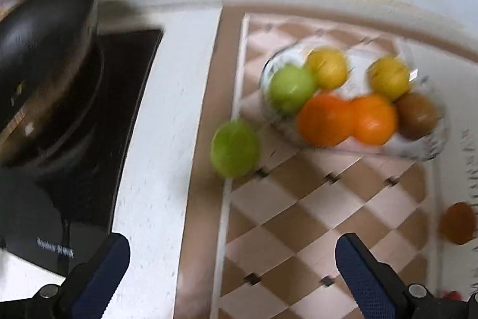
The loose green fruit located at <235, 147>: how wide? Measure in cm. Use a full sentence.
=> The true width of the loose green fruit located at <235, 147> is 6.1 centimetres.
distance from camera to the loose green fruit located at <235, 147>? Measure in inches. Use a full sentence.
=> The loose green fruit located at <235, 147> lies at roughly 10.7 inches from the camera.
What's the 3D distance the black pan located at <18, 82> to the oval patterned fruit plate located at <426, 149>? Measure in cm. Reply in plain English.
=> Straight-line distance, the black pan located at <18, 82> to the oval patterned fruit plate located at <426, 149>: 61.8 centimetres.
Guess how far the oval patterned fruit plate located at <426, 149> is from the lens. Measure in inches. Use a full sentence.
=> The camera is separated from the oval patterned fruit plate located at <426, 149> by 11.3 inches.
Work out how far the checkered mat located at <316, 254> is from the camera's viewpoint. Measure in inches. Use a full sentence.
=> Measured from the camera, the checkered mat located at <316, 254> is 10.8 inches away.
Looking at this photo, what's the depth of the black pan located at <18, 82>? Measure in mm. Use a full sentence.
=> The black pan located at <18, 82> lies at roughly 313 millimetres from the camera.
